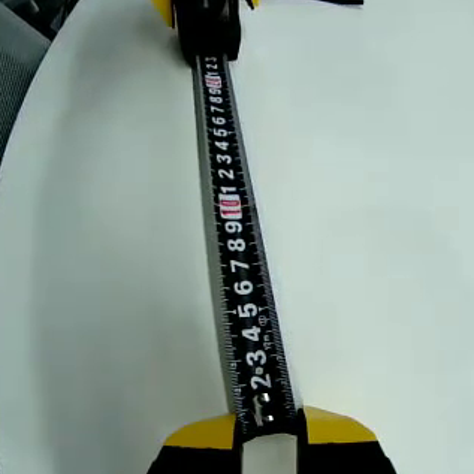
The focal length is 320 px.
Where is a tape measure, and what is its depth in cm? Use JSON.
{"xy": [253, 347], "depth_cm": 12.5}
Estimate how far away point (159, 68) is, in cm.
19.8
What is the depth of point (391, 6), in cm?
25.1
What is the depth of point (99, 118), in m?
0.181
